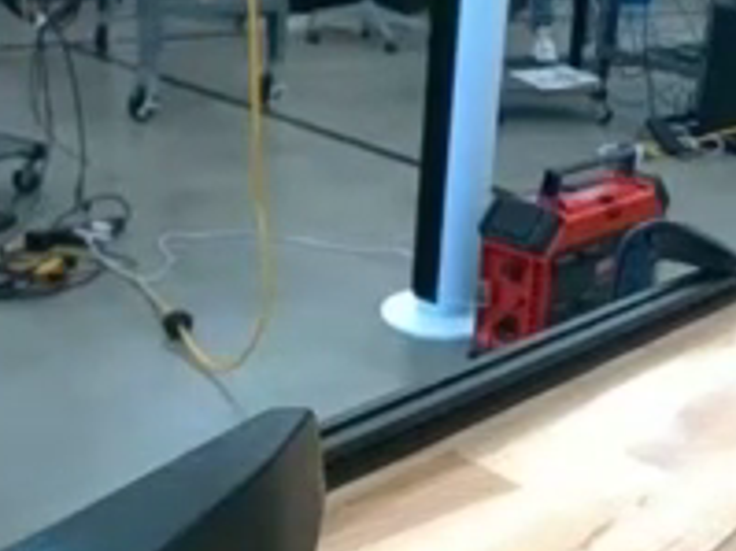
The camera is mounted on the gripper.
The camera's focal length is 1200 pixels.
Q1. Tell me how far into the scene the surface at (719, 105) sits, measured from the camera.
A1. 427.6cm.

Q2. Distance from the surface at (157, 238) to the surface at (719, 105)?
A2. They're about 219.4cm apart.

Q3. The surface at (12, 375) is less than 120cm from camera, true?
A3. No.

